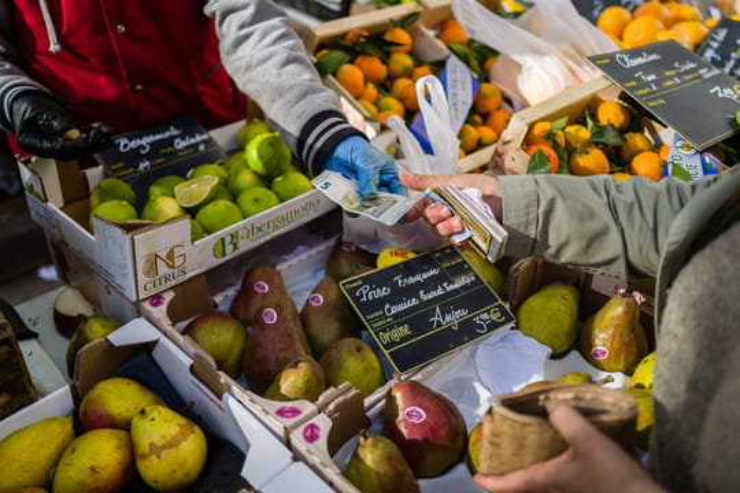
The distance separating the banknote at (x=359, y=204) and the black glove at (x=54, y=129) is roughly 400 mm.
The picture puts the black glove at (x=54, y=129) at a depth of 1146 mm.
The distance between the lens and the cardboard box at (x=143, y=240) is 1050 mm.
The banknote at (x=359, y=204) is at a depth of 1080 mm.
Depth-wise, of the point at (x=248, y=43) and the price tag at (x=425, y=307), the nearer is the price tag at (x=425, y=307).
